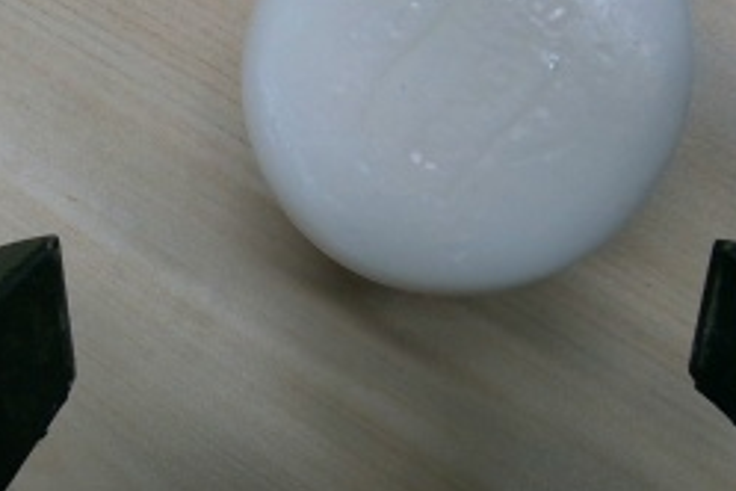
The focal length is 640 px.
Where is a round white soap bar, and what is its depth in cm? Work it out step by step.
Location: (465, 75)
Edges: (246, 78), (687, 78)
Span in the image = 687 − 246 = 441 px
Actual span ≈ 6.1 cm
Distance from the camera = focal length × actual span ÷ span in the image = 640 × 6.1 ÷ 441 = 8.9 cm
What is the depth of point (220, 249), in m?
0.133
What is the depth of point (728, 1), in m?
0.119
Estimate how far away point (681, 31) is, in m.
0.087
